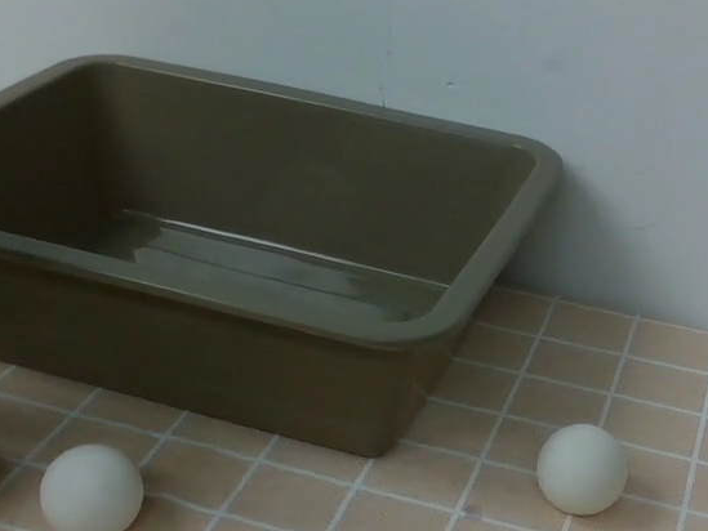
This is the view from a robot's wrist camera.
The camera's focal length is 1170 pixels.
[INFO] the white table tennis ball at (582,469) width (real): 3.9 cm
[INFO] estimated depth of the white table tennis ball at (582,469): 50.5 cm
